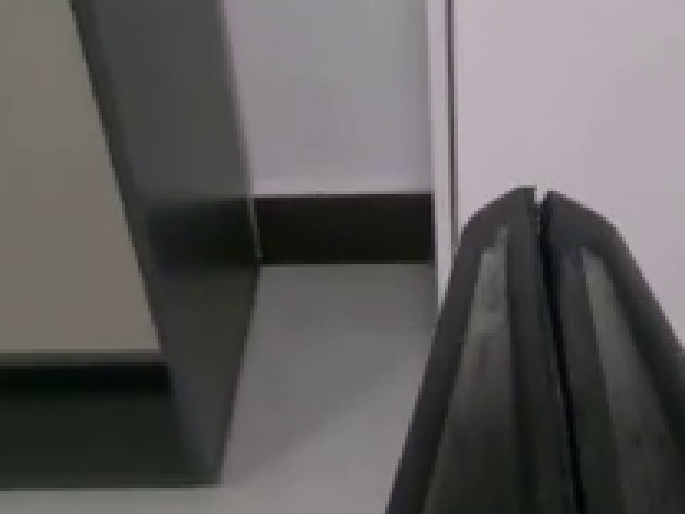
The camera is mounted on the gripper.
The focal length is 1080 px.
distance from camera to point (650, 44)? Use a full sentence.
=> The z-distance from the camera to point (650, 44) is 58.1 cm.
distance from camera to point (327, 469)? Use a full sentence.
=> The z-distance from the camera to point (327, 469) is 85.9 cm.
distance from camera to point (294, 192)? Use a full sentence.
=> The z-distance from the camera to point (294, 192) is 102.0 cm.
